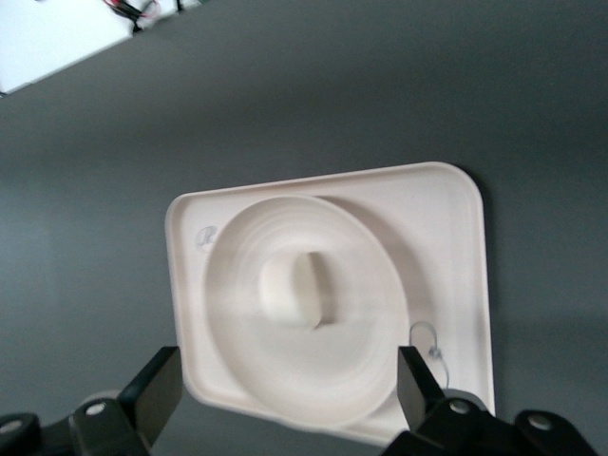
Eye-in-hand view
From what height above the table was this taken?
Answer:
28.8 cm
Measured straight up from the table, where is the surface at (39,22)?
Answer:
0.0 cm
